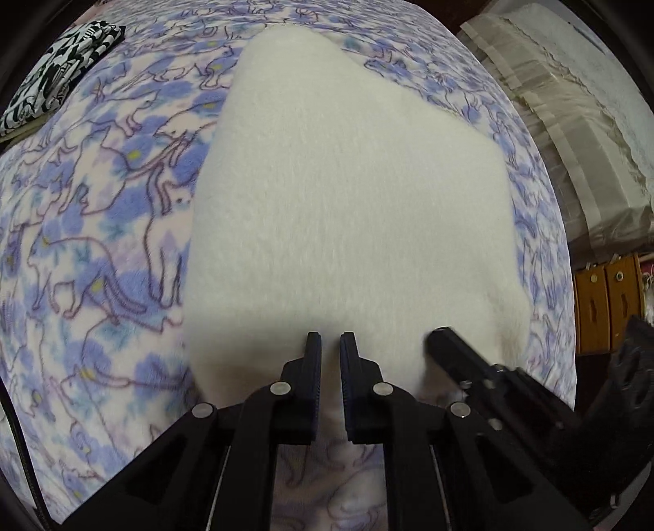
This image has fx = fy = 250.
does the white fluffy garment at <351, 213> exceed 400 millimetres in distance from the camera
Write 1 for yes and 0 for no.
0
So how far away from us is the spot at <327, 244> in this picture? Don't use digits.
one hundred forty-nine millimetres
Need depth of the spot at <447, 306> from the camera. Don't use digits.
one hundred sixty-four millimetres
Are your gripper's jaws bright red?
No, they are black.
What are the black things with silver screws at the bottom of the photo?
Your gripper's jaws
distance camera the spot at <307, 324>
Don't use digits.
one hundred thirty-six millimetres
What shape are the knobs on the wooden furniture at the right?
Round
